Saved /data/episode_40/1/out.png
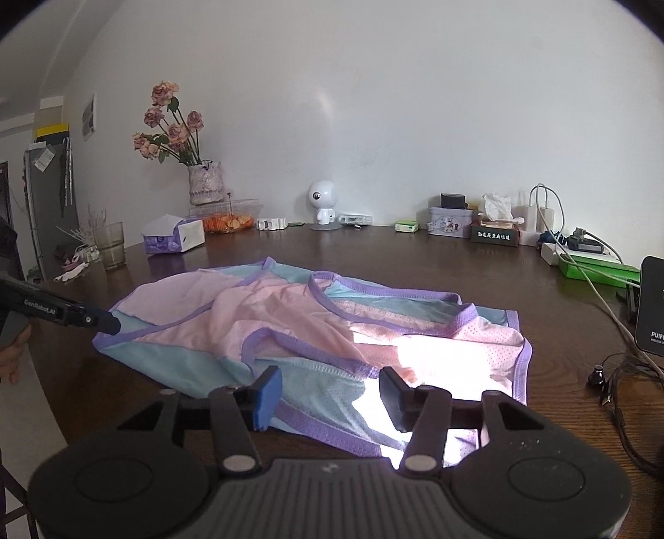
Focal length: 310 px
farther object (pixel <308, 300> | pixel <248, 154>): pixel <248, 154>
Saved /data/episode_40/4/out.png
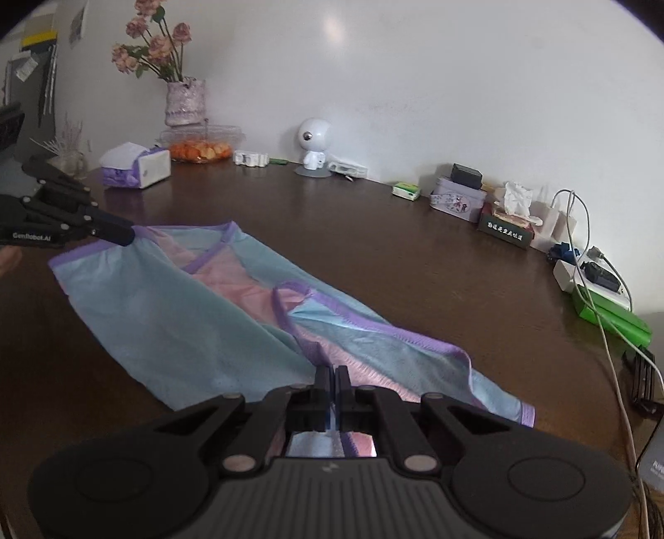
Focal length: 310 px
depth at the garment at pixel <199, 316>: 23.2cm
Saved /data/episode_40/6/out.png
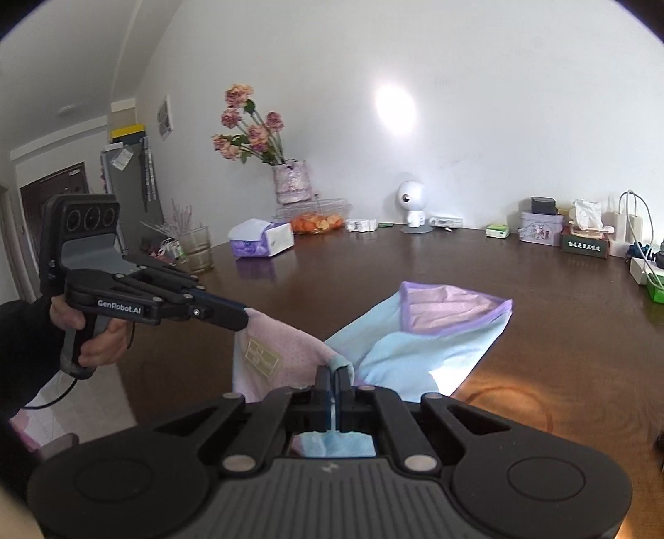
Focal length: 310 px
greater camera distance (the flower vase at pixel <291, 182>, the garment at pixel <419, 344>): the flower vase
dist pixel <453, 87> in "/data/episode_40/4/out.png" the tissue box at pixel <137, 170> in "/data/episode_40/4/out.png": 65.2cm
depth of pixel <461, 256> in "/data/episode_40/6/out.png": 53.8cm
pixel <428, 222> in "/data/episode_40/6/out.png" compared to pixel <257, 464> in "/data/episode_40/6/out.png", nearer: pixel <257, 464> in "/data/episode_40/6/out.png"
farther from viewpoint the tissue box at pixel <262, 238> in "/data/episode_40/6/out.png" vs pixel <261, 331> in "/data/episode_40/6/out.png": the tissue box at pixel <262, 238> in "/data/episode_40/6/out.png"
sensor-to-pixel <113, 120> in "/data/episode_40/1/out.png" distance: 136.6cm
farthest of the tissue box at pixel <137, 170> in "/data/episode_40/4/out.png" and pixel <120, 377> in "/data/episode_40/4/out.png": the tissue box at pixel <137, 170> in "/data/episode_40/4/out.png"
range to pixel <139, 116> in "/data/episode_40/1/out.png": 121.7cm
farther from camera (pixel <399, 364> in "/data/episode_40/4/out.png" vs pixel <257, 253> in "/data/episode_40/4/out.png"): pixel <257, 253> in "/data/episode_40/4/out.png"
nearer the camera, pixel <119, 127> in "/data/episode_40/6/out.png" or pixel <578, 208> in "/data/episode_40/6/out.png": pixel <578, 208> in "/data/episode_40/6/out.png"
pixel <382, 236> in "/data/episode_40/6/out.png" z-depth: 76.1cm
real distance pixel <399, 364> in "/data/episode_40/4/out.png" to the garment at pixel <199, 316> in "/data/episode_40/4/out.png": 16.2cm
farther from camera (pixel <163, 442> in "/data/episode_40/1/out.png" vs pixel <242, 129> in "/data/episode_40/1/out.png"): pixel <242, 129> in "/data/episode_40/1/out.png"
